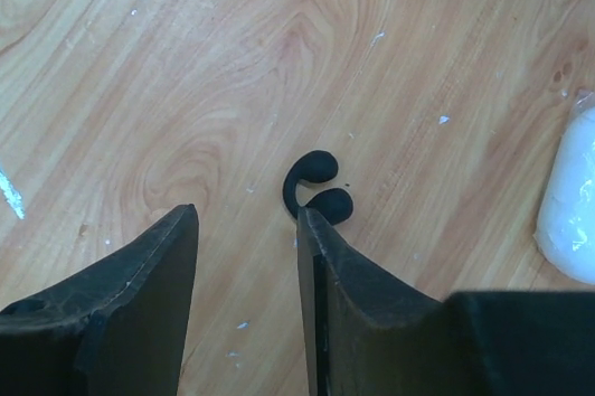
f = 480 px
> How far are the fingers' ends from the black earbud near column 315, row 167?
It measures 3.7 centimetres.
